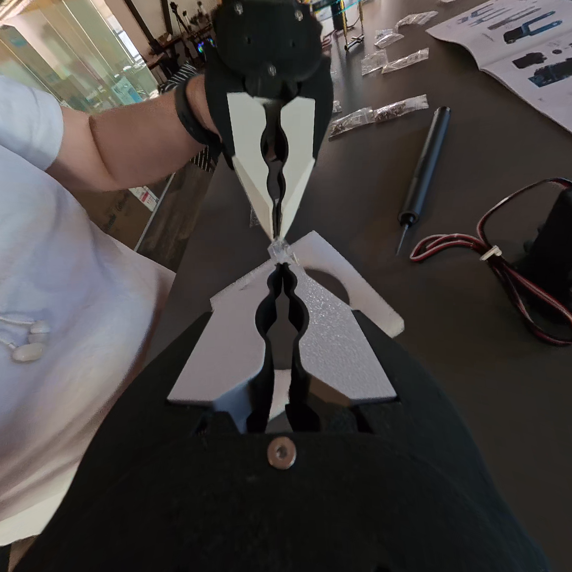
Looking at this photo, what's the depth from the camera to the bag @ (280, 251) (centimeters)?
I'd estimate 17.0 cm.
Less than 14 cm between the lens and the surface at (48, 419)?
no
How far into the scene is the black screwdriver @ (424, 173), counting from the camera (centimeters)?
About 21.0 cm from the camera.
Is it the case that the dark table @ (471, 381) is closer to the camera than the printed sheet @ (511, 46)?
yes
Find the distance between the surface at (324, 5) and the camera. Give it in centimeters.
The surface at (324, 5) sits about 49.1 cm away.
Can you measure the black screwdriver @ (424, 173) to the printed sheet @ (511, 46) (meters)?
It's about 0.238 m.
